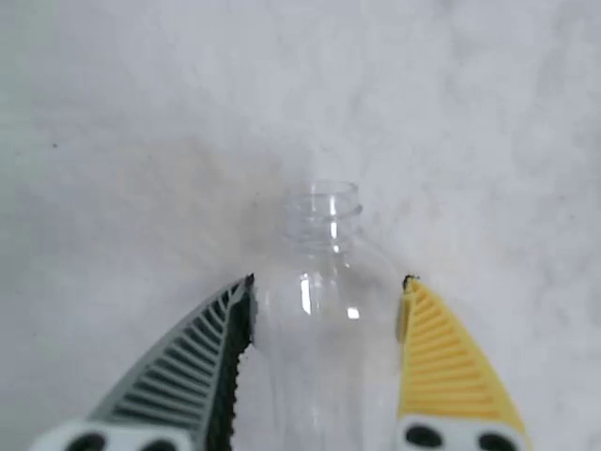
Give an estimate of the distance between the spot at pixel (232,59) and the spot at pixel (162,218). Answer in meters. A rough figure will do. 0.05 meters
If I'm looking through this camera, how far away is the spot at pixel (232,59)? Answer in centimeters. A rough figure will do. 12 centimeters
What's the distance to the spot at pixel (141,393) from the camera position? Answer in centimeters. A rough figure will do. 8 centimeters
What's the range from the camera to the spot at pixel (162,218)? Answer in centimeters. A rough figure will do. 13 centimeters
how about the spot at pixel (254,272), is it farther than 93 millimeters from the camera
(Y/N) Y
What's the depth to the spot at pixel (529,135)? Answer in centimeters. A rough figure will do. 12 centimeters
